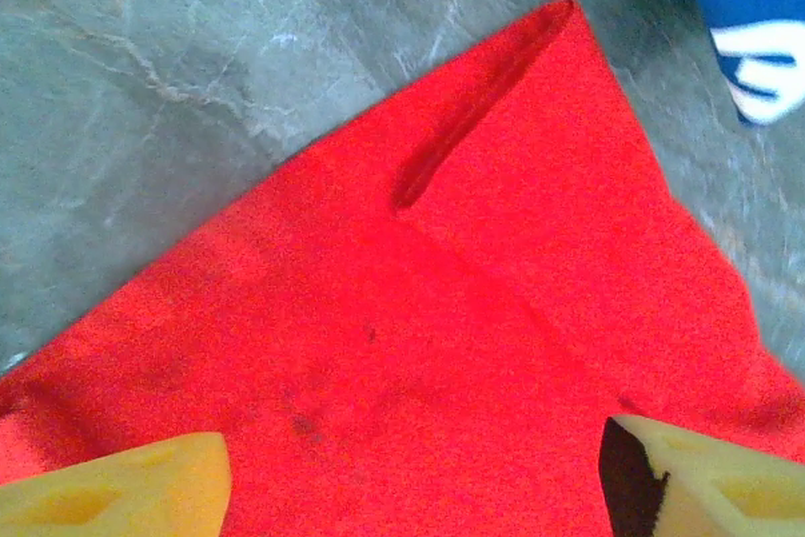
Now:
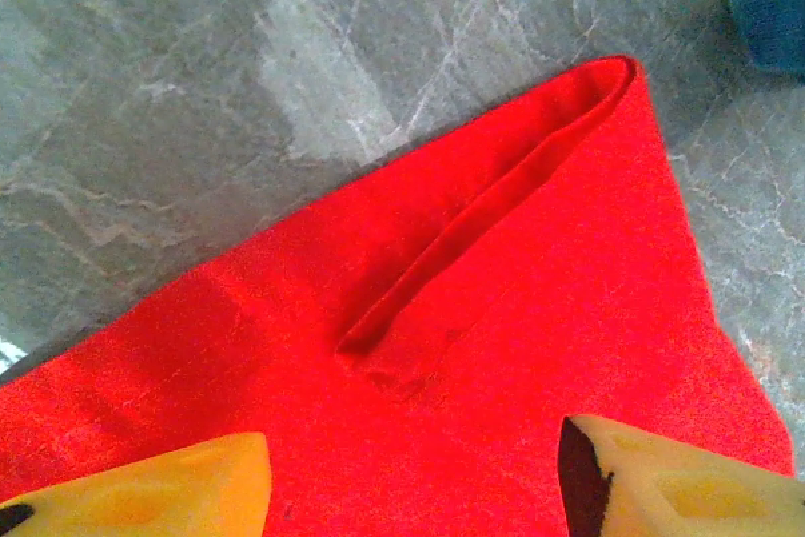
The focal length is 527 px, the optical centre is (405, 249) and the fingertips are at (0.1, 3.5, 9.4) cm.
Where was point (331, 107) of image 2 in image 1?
[382, 45]
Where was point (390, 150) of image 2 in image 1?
[420, 71]
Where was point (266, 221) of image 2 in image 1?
[347, 118]
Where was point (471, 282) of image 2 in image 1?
[484, 155]
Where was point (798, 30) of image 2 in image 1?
out of view
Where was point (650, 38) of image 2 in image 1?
out of view
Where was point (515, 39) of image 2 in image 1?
out of view
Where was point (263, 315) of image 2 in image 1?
[348, 181]
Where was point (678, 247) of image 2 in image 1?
[633, 137]
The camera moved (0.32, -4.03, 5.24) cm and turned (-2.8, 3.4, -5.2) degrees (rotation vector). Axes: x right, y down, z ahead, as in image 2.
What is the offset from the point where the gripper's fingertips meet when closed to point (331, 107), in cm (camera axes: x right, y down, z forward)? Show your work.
In image 1: (382, 45)
Lens distortion: small
Corrected for the turn = (382, 45) rotated by (2.8, -3.4, 5.2) degrees = (370, 11)
Shift in y = 11 - 107 = -96 px
Pixels from centre = 11 - 249 = -238 px
Depth = (focal length × move down - pixels from centre × move ahead) / shift = (527 × (-4.03) - (-238) × 5.24) / (-96) = (-2123.81 - (-1247.12)) / (-96) = -876.69 / (-96) = 9.1 cm
Right of the camera = (x - centre x) × depth / focal length = (331 - 405) × 9.1 / 527 = -1.3 cm
Down from the camera = (y - centre y) × depth / focal length = (107 - 249) × 9.1 / 527 = -2.5 cm
Offset = (right, down, depth) - fingertips = (-1.3, -2.5, 9.1) - (0.1, 3.5, 9.4) = (-1.4, -6.0, -0.3) cm
Between the fingers? no
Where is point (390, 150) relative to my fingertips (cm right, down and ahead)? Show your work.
In image 1: (420, 71)
Lens distortion: small
Corrected for the turn = (420, 71) rotated by (2.8, -3.4, 5.2) degrees = (406, 43)
Shift in y = 43 - 150 = -107 px
Pixels from centre = 43 - 249 = -206 px
Depth = (focal length × move down - pixels from centre × move ahead) / shift = (527 × (-4.03) - (-206) × 5.24) / (-107) = (-2123.81 - (-1079.44)) / (-107) = -1044.37 / (-107) = 9.8 cm
Right of the camera = (x - centre x) × depth / focal length = (390 - 405) × 9.8 / 527 = -0.3 cm
Down from the camera = (y - centre y) × depth / focal length = (150 - 249) × 9.8 / 527 = -1.8 cm
Offset = (right, down, depth) - fingertips = (-0.3, -1.8, 9.8) - (0.1, 3.5, 9.4) = (-0.4, -5.3, 0.4) cm
Between the fingers? no
